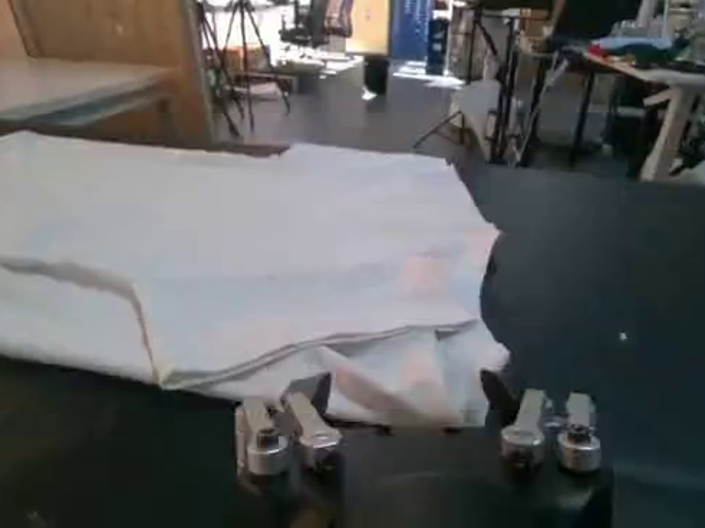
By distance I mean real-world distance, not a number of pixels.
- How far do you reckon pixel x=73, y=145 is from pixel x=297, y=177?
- ~32.3cm
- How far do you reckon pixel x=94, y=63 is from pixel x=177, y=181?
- ~105.0cm
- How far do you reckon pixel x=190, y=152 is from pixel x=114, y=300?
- ~35.1cm
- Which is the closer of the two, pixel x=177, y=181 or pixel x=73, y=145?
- pixel x=177, y=181
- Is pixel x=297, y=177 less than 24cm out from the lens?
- no
